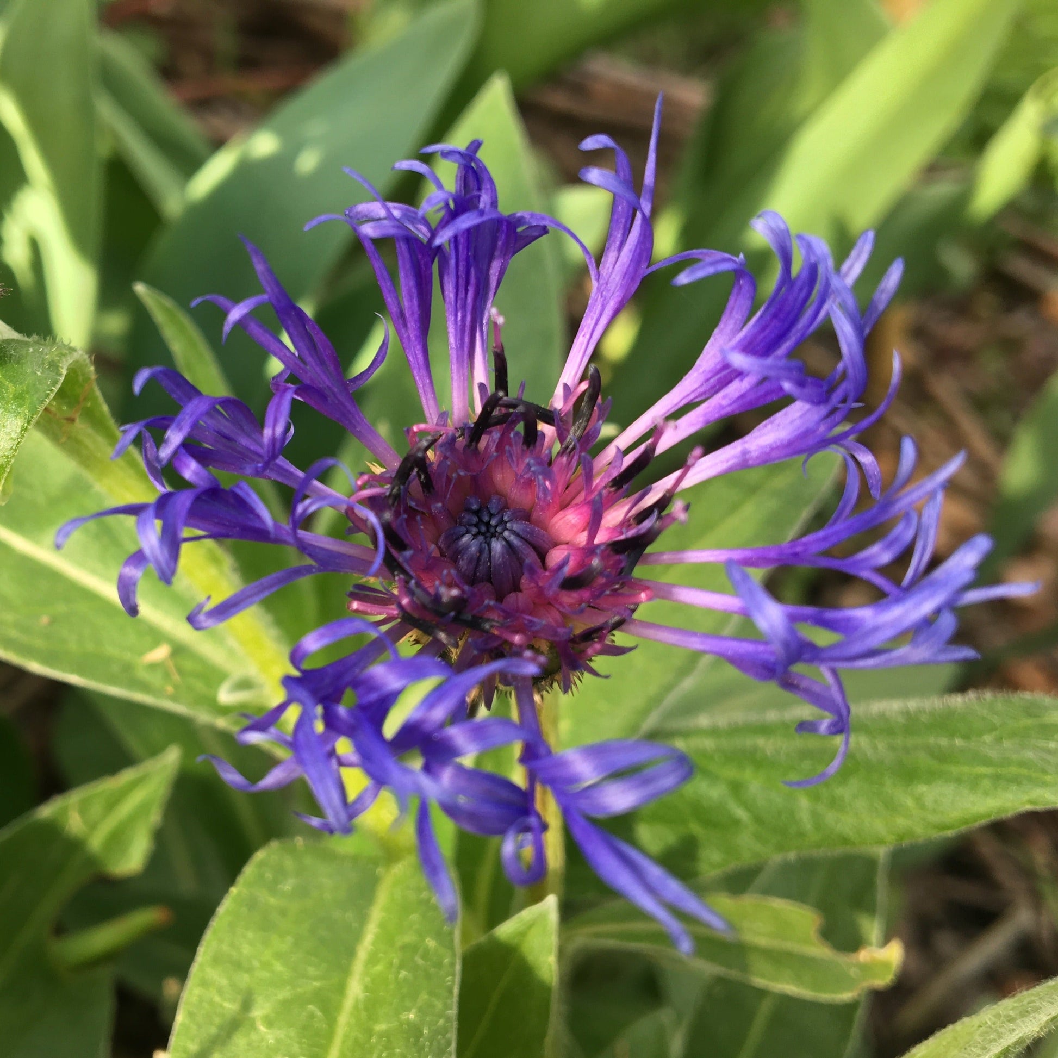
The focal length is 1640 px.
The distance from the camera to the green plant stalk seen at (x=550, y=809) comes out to 114 millimeters.
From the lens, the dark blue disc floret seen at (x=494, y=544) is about 108 millimeters away.
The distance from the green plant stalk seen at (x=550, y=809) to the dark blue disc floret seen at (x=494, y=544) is 20 millimeters.
